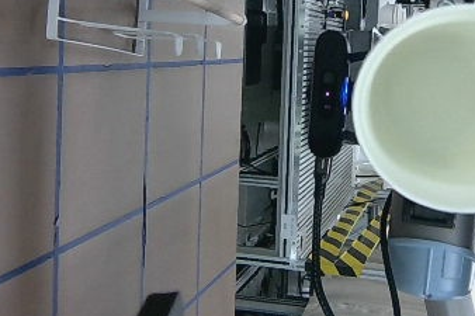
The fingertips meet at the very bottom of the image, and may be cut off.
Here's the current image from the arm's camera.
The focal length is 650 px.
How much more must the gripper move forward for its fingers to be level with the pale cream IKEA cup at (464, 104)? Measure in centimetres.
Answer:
Approx. 20.9 cm.
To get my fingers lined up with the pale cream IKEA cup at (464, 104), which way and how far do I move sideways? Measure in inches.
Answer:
2.4 in right, approximately.
